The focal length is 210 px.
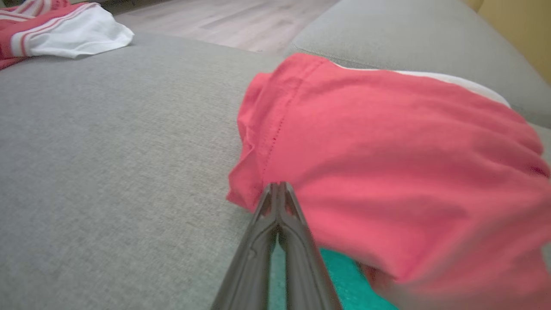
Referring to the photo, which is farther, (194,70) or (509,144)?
(194,70)

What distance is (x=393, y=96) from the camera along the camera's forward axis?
4.57 inches

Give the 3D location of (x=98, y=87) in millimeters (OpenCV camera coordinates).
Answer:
(-167, -80, 193)

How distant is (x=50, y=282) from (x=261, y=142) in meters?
0.118

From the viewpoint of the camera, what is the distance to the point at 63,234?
4.11 inches

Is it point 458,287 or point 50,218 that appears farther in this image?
point 50,218

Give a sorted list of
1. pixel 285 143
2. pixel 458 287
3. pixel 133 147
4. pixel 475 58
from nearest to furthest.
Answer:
pixel 458 287 → pixel 285 143 → pixel 133 147 → pixel 475 58

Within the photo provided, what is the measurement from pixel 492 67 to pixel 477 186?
18.51 inches

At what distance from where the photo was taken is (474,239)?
7.4cm

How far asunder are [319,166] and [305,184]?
0.40 inches

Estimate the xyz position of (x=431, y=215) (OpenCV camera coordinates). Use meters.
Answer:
(0.061, 0.017, 0.082)

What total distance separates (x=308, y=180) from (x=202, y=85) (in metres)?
0.159

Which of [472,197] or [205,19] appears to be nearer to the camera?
[472,197]

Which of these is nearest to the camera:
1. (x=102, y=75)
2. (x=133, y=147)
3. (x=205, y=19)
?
(x=133, y=147)

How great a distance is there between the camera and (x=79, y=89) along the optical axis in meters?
0.191

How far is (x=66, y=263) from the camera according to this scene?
0.096 m

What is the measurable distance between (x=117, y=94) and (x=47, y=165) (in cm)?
8.4

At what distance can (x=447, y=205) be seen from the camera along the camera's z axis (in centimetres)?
8.1

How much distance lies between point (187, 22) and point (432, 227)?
203.1 centimetres

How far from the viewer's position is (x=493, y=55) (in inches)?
16.05

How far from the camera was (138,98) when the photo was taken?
0.595ft

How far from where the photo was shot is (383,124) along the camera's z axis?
0.331 ft

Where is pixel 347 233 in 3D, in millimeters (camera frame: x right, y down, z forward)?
(29, 25, 86)
